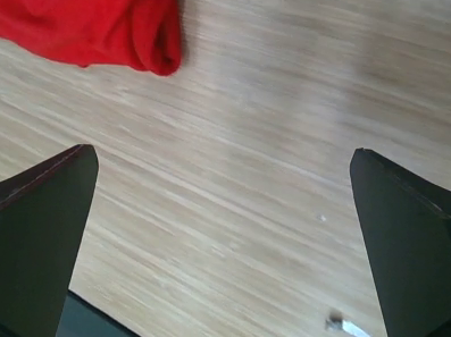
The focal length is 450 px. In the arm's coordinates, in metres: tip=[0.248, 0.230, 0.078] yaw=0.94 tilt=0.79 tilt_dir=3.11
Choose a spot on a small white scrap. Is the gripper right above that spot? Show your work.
Small white scrap: pixel (352, 328)
Where the gripper would land: (290, 113)
Error right in the image ≈ 0.035 m
Error up in the image ≈ -0.107 m
Image right, in the arm's axes = (cos(yaw), sin(yaw)) = (cos(0.94), sin(0.94)) = (0.590, 0.808)
Image up, in the arm's axes = (-sin(yaw), cos(yaw)) = (-0.808, 0.590)
Move = error right × image right + error up × image up = 0.035 × (0.590, 0.808) + (-0.107) × (-0.808, 0.590) = (0.107, -0.035) m
Goal = tip + move = (0.248, 0.230) + (0.107, -0.035) = (0.355, 0.195) m
Distance to move = √(0.107² + (-0.035)²) = 0.113 m
Lined up (within 0.02 m)? 0.113 ≥ 0.02, so no
